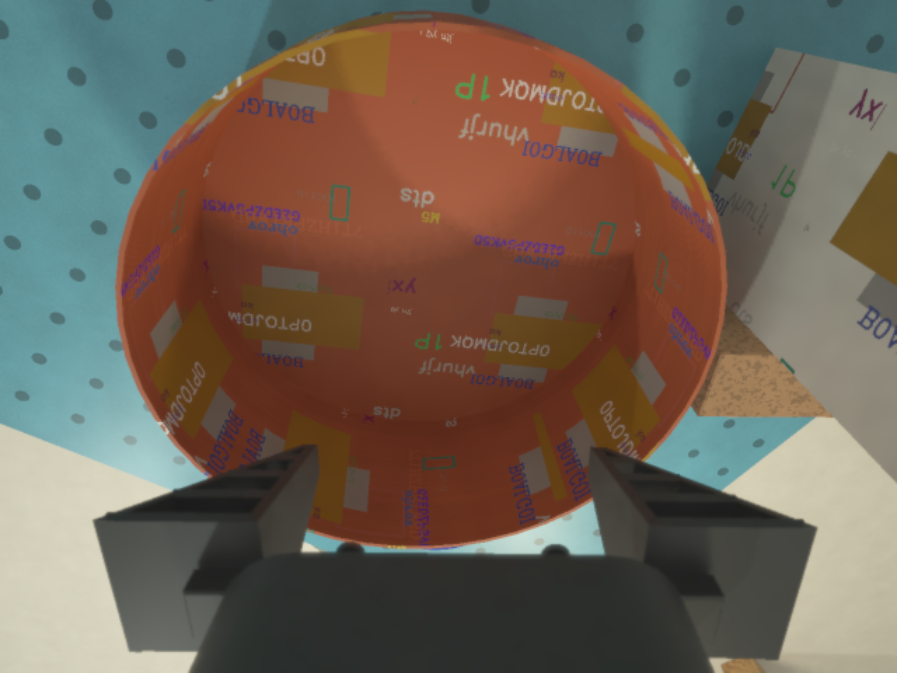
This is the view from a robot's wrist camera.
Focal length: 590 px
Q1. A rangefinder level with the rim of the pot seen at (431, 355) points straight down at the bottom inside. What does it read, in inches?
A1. approximately 3.0 in

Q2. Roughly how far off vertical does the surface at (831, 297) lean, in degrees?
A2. approximately 0°

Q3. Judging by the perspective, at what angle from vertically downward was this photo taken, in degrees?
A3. approximately 32°

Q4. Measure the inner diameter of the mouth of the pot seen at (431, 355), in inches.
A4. approximately 7.4 in

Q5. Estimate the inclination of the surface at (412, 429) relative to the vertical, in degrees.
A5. approximately 2°

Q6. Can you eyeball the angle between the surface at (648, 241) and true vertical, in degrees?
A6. approximately 2°

